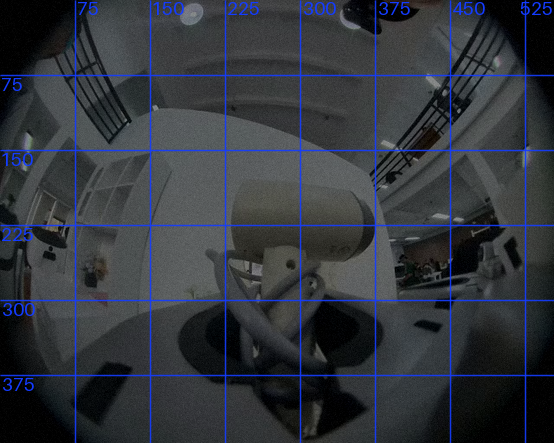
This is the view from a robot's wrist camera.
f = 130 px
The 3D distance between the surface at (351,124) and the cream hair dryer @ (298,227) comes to 4.9 metres.
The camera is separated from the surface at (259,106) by 3.1 metres.
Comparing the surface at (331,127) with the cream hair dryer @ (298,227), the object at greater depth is the surface at (331,127).
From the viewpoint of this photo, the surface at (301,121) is 3.3 metres away.
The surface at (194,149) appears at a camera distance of 1.0 metres.
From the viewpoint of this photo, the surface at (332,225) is 0.1 metres away.
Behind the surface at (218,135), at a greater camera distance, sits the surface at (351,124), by 2.1 metres.
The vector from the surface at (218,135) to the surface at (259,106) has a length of 3.2 metres.
